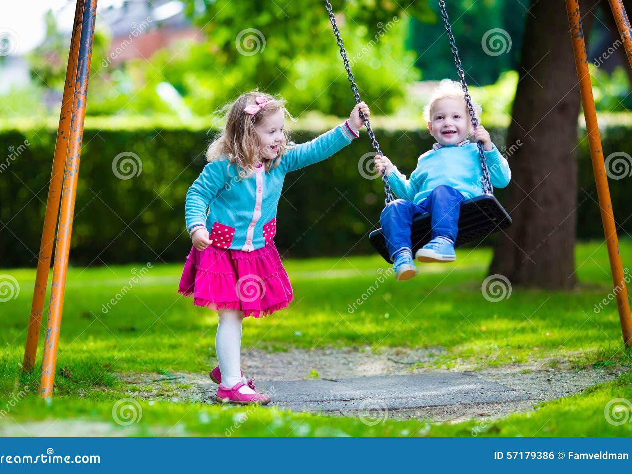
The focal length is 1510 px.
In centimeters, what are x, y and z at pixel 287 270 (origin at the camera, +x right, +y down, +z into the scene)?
(-45, 52, 2381)

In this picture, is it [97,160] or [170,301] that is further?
[97,160]

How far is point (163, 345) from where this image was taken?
1190cm

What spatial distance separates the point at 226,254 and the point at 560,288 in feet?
26.4

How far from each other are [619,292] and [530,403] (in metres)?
1.85

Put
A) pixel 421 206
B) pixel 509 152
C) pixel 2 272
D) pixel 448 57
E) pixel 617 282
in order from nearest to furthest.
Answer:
pixel 421 206 → pixel 617 282 → pixel 509 152 → pixel 2 272 → pixel 448 57

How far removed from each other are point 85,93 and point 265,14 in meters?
9.61

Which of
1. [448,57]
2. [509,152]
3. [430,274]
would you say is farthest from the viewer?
[448,57]

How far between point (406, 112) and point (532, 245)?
28782 mm

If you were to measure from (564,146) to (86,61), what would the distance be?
8672mm

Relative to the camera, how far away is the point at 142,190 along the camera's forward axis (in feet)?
81.2

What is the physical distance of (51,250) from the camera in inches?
350

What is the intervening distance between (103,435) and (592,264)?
15715 mm

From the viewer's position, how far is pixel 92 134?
24616mm

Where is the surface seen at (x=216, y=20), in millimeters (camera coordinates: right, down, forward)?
(-1194, -2596, 18028)

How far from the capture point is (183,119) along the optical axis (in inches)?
1029

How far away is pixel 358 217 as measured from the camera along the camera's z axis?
2596 cm

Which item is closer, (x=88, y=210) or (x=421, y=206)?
(x=421, y=206)

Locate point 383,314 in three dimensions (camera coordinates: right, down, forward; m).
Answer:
(0.65, 0.74, 14.48)

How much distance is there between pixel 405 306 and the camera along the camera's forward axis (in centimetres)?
1513

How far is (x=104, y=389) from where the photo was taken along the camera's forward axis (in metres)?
8.82

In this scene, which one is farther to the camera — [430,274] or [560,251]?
[430,274]

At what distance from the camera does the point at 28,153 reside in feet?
78.2
